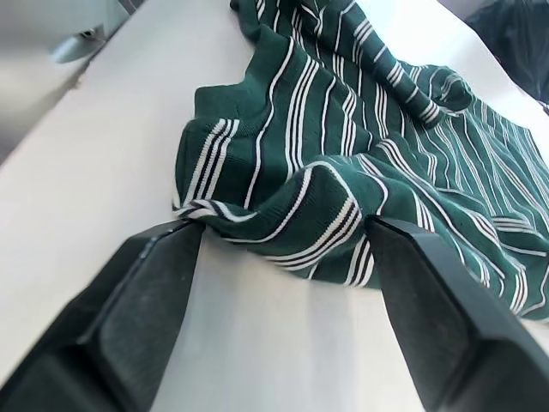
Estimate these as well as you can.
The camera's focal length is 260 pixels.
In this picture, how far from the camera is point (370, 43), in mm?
200 mm.
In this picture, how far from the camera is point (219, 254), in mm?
104 mm.
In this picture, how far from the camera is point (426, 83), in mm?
271 mm.
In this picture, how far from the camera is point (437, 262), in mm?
62 mm.
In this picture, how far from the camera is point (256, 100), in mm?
136 mm.
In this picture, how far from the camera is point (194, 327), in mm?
89 mm.
